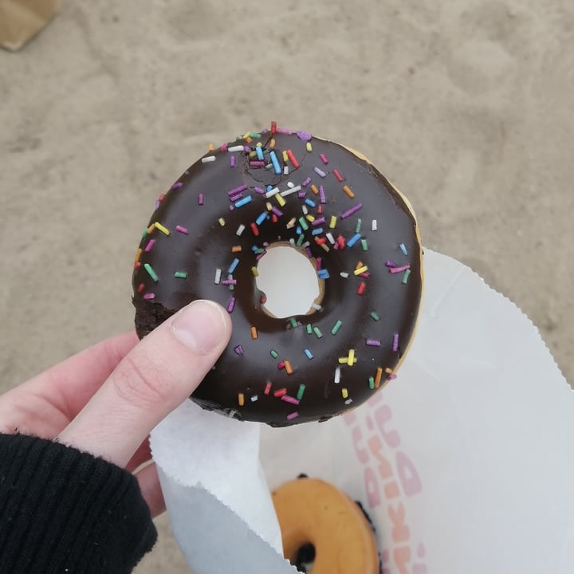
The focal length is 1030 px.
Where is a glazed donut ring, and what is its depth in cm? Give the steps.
Position in the image: (314, 226)
Endpoints: (214, 150), (362, 401)
Apparent size = √((362 - 214)² + (401 - 150)²) = 291 px
Physical size ≈ 8.8 cm
Depth = focal length × physical size / apparent size = 1030 × 8.8 / 291 = 31.1 cm
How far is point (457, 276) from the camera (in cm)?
35.7
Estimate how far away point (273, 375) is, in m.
0.30
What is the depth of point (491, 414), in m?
0.35
